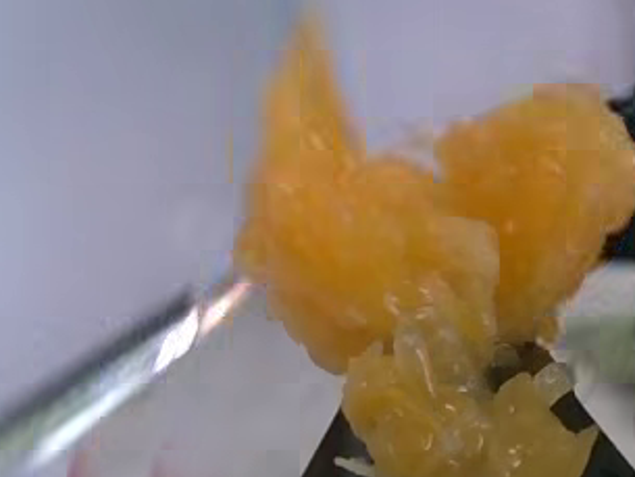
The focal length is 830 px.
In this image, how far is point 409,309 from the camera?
0.077m

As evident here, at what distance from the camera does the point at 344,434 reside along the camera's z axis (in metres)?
0.072

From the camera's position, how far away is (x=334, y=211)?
8.4 centimetres

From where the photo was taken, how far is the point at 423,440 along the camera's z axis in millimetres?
66

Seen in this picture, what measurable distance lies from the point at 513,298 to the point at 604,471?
0.021 metres

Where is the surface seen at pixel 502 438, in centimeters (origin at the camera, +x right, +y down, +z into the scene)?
(1.5, 1.6, 6.5)

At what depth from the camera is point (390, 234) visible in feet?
0.269

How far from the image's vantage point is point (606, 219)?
82 mm

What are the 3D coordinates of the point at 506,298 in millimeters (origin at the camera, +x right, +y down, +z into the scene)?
(19, 6, 80)

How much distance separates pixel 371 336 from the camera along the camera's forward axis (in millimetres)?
78

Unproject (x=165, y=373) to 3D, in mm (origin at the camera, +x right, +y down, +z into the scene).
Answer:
(-124, 112, 676)

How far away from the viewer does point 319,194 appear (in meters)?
0.086

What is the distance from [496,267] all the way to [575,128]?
0.018 meters

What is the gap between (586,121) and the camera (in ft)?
0.284

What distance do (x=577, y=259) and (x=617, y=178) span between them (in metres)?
0.010
